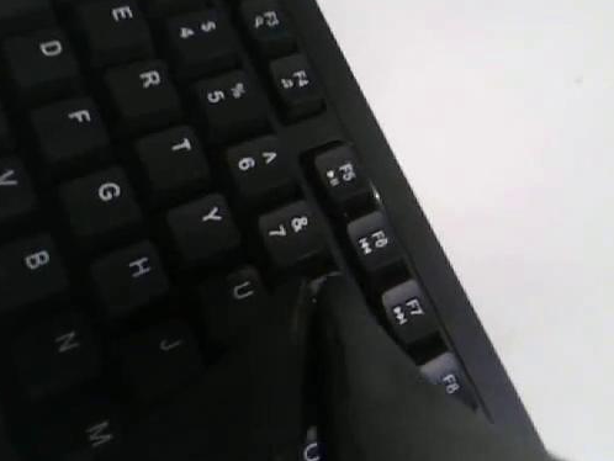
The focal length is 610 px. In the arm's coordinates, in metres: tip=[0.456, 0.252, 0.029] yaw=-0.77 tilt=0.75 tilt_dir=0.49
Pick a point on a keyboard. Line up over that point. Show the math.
Keyboard: at (149, 139)
Spot straight below the gripper: (284, 359)
Offset right in the image ≈ -0.035 m
Offset up in the image ≈ 0.051 m
Image right, in the arm's axes = (cos(yaw), sin(yaw)) = (cos(-0.77), sin(-0.77)) = (0.718, -0.696)
Image up, in the arm's axes = (-sin(yaw), cos(yaw)) = (0.696, 0.718)
Move = offset right × image right + offset up × image up = -0.035 × (0.718, -0.696) + 0.051 × (0.696, 0.718) = (0.010, 0.061) m
Goal = tip + move = (0.456, 0.252) + (0.010, 0.061) = (0.466, 0.313) m
Distance to move = √(0.010² + 0.061²) = 0.062 m
Lined up already (within 0.02 m)? 0.062 ≥ 0.02, so no
